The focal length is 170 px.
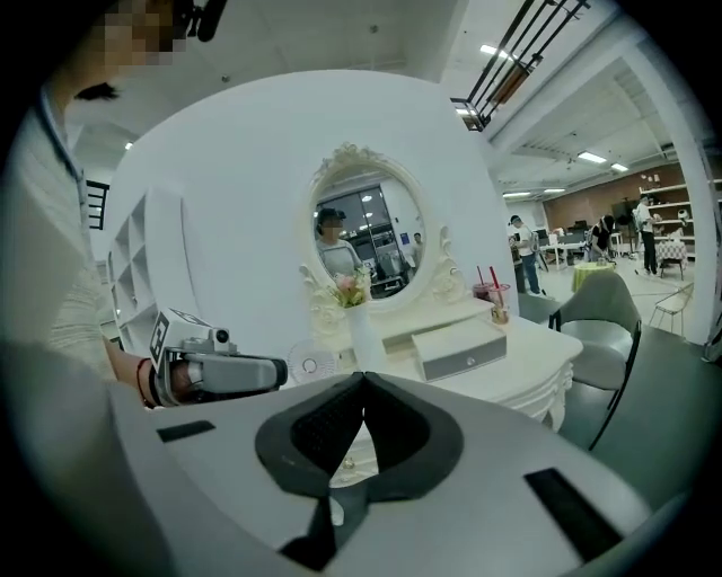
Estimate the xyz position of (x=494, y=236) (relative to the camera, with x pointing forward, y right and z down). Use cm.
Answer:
(64.2, 59.5, -24.3)

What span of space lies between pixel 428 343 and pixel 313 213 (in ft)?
2.144

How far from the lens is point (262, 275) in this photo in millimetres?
706

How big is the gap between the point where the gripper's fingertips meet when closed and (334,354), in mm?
381

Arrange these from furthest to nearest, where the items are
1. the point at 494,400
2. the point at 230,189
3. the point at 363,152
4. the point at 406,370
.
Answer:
1. the point at 230,189
2. the point at 363,152
3. the point at 406,370
4. the point at 494,400

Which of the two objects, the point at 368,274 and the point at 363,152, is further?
the point at 363,152

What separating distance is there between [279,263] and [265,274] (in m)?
0.087

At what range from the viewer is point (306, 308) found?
2.324ft

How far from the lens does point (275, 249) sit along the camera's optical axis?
689 mm

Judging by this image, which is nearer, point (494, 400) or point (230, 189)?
point (494, 400)

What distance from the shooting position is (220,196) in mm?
672

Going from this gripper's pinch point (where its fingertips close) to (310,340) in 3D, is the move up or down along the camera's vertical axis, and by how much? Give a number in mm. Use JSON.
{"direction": "down", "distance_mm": 94}

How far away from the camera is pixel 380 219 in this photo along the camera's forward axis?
689 mm

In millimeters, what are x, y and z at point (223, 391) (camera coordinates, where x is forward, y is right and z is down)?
(106, -117, 86)

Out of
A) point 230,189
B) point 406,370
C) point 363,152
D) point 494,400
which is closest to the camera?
point 494,400

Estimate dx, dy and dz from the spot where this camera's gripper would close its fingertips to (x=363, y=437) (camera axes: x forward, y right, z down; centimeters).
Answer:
(19.8, 0.8, 27.3)

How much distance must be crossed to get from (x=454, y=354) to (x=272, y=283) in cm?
73.6

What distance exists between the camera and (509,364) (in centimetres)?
34.5

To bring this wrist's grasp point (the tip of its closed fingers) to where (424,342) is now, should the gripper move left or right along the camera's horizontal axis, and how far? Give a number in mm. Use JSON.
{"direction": "right", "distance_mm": 187}

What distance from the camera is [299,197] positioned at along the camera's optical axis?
25.86 inches

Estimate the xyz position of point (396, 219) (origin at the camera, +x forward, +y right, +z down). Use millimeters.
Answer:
(681, 140, -297)

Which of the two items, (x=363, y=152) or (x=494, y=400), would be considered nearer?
(x=494, y=400)

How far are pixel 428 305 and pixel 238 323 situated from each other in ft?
2.965

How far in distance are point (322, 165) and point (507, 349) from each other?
0.933 meters

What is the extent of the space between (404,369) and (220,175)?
1267mm

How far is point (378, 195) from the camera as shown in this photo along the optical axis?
67.1cm

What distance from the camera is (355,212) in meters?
0.685
